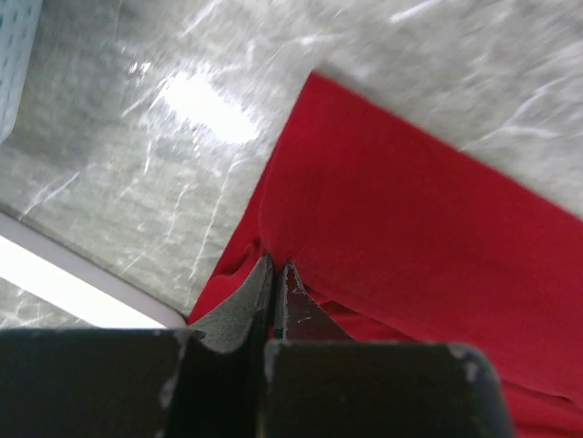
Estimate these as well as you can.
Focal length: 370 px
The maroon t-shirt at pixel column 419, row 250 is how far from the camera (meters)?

About 0.227 m.

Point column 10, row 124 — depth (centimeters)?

About 20.0 cm.

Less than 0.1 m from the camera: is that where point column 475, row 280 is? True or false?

False.

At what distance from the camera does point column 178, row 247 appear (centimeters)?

About 24.7 cm.

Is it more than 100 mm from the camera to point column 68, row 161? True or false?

True.

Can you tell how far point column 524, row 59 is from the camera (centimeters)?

About 18.2 cm.

